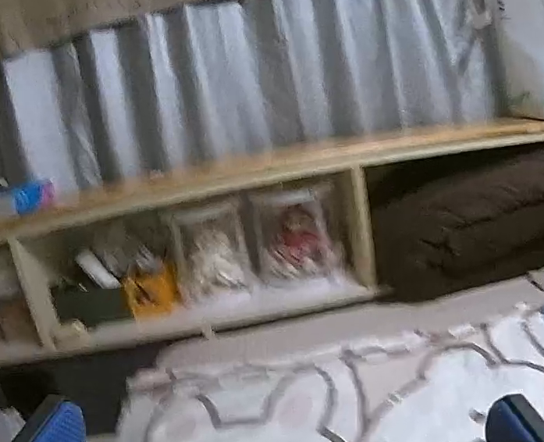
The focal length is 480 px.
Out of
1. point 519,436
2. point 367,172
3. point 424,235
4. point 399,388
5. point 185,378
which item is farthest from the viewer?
point 367,172

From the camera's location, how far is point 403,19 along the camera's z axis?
111.6 centimetres

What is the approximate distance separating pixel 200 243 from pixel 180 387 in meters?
0.355

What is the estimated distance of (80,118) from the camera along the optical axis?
113.4 centimetres

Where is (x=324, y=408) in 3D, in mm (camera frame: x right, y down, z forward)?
(72, 257, 620)

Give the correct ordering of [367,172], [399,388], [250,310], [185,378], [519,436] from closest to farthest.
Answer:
[519,436], [399,388], [185,378], [250,310], [367,172]

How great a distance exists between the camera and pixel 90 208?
853 mm

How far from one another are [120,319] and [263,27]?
759 millimetres

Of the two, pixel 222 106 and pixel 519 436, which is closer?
pixel 519 436

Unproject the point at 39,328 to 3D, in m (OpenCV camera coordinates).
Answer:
(-0.491, 0.217, 0.907)

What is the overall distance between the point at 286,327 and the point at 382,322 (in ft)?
0.596

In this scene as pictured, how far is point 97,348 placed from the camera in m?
0.928

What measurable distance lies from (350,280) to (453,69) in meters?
0.619

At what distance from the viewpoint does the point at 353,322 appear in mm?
854

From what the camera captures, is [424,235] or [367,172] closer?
[424,235]

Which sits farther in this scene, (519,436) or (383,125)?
(383,125)

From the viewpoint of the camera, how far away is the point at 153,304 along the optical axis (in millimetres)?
986

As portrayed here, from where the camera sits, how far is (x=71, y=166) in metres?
1.154

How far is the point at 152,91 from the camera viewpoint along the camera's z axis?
1098 millimetres

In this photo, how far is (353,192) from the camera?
35.21 inches

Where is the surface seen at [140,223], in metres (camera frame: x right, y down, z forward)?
(-0.284, 0.004, 1.008)

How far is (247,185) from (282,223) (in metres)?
0.181

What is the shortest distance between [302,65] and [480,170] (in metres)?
0.497
